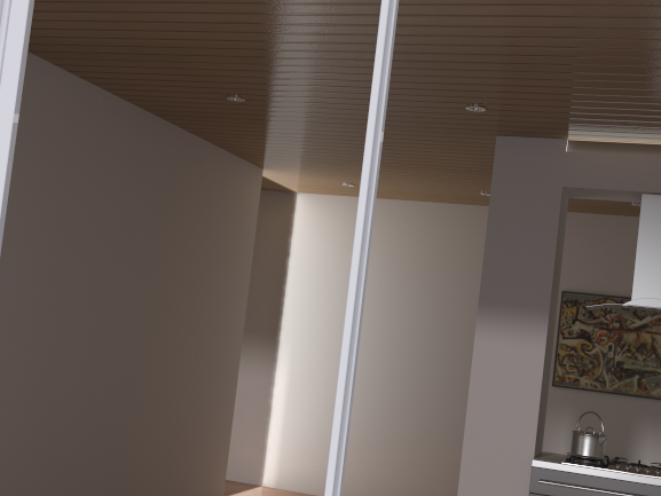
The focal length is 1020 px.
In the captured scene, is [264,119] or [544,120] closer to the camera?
[544,120]

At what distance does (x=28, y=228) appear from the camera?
5273 mm

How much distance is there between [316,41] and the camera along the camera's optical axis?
14.4 ft

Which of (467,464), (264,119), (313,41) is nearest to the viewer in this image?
(313,41)

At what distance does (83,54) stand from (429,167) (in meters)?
2.91

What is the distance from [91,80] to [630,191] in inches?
120

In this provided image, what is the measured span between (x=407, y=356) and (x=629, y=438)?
1.96 metres

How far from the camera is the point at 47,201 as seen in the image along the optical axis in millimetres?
5417

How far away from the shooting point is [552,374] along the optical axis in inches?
334

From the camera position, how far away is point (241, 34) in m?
4.41

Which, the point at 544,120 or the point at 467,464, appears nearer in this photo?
the point at 544,120

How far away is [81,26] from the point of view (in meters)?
4.57

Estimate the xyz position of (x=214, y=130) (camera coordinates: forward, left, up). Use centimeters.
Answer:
(672, 76, 78)

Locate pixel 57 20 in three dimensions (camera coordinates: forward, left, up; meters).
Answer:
(4.51, 1.21, 1.01)

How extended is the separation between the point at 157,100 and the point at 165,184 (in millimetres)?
818

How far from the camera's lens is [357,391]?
8993mm

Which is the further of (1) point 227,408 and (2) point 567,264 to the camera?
(2) point 567,264

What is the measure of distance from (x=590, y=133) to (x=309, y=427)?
449 centimetres

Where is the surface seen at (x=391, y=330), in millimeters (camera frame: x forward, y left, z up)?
(8962, -536, -729)

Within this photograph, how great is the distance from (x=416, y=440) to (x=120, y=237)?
3.73 m

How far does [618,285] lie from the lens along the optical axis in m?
8.42

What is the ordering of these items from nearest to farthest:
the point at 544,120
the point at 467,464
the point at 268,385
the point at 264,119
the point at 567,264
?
the point at 544,120, the point at 467,464, the point at 264,119, the point at 567,264, the point at 268,385

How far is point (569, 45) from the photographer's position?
4.03 meters
